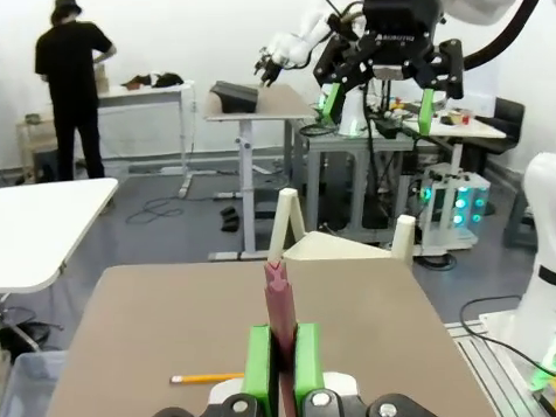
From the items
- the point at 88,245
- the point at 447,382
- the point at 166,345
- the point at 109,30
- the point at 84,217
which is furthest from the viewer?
the point at 109,30

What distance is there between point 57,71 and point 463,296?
9.390ft

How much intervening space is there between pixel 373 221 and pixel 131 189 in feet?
6.914

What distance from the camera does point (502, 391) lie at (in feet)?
2.129

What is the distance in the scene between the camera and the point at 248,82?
366.7 centimetres

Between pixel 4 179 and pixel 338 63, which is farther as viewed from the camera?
pixel 4 179

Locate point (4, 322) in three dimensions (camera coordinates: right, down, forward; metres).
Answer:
(-1.346, 0.533, 1.719)

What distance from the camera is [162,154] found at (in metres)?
3.927

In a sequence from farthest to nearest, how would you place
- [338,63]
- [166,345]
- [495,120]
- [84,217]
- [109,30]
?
1. [109,30]
2. [495,120]
3. [84,217]
4. [166,345]
5. [338,63]

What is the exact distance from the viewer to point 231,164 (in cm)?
401.8

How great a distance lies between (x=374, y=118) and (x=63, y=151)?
2.120 metres

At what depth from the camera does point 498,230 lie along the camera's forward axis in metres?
2.858

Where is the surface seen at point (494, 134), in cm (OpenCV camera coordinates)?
(124.8, -44.4, 221.4)

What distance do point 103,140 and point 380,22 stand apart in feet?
12.727

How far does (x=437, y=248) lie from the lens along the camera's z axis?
255.3 centimetres

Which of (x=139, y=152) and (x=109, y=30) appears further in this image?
(x=139, y=152)

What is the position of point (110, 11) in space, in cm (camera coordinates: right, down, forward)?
(-149.1, -178.9, 332.2)

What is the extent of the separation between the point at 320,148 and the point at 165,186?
1.865m

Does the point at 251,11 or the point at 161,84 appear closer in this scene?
the point at 161,84

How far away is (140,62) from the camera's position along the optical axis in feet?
11.557

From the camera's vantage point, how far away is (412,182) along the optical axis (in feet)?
8.386

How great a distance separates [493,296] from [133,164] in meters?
3.269

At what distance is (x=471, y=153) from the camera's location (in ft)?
10.085
